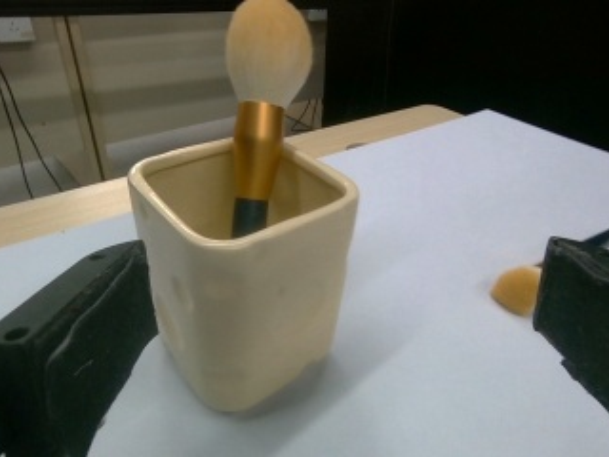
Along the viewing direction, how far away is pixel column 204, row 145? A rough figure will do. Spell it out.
Two hundred four millimetres

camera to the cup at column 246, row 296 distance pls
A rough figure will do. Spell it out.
One hundred fifty-five millimetres

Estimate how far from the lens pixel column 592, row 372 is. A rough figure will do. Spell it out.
Seventy-six millimetres

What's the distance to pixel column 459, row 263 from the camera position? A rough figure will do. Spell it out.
Three hundred nineteen millimetres

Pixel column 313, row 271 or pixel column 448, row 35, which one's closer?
Pixel column 313, row 271

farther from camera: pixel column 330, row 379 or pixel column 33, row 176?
Pixel column 33, row 176

